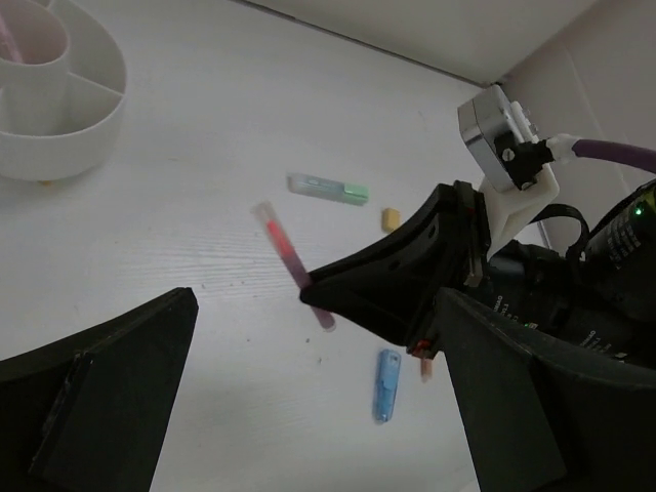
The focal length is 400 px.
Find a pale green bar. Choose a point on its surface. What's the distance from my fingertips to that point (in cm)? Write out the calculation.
Where the fingertips would meet: pixel (315, 295), depth ≈ 14.9 cm
Pale green bar: pixel (328, 187), depth ≈ 53.6 cm
Ahead = object depth - fingertip depth = 53.6 - 14.9 = 38.7 cm
Right of the fingertips ≈ 0.3 cm
Down from the fingertips ≈ -10.2 cm
Total distance = √(ahead² + right² + down²) = √(38.7² + 0.3² + (-10.2)²) = 40.0 cm
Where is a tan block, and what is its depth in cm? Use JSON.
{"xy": [390, 217], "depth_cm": 57.9}
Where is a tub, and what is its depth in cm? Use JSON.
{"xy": [62, 103], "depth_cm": 33.5}
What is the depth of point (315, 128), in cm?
57.4
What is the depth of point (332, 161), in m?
0.571
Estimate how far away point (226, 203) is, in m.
0.462
